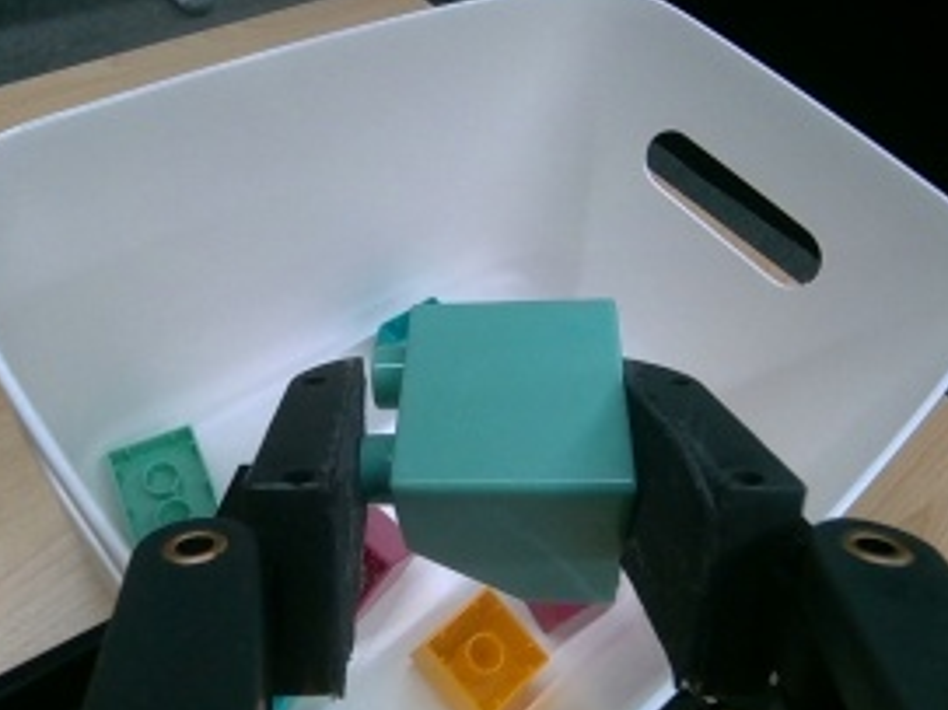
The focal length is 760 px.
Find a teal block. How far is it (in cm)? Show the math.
Pixel: (162, 480)
Endpoints: (121, 496), (204, 469)
Size in pixels = sqrt((204 - 121)**2 + (496 - 469)**2) = 87 px
Physical size ~ 2.9 cm
Depth = focal length * physical size / size in pixels = 760 * 2.9 / 87 = 25.3 cm
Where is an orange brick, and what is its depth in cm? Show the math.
Pixel: (480, 655)
Endpoints: (448, 620), (517, 699)
Size in pixels = sqrt((517 - 448)**2 + (699 - 620)**2) = 105 px
Physical size ~ 3.3 cm
Depth = focal length * physical size / size in pixels = 760 * 3.3 / 105 = 23.9 cm
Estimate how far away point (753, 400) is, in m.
0.313
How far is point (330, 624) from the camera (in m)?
0.076
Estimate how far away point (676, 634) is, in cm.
7.9
